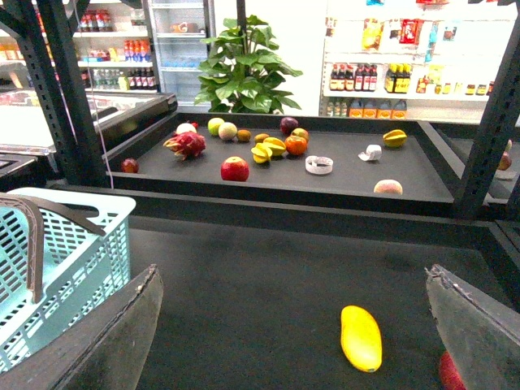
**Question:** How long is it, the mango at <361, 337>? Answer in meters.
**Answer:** around 0.106 metres

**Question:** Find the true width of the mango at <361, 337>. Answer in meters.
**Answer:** About 0.065 metres across.

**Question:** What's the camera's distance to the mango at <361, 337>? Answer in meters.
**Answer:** The camera is 0.515 metres from the mango at <361, 337>.

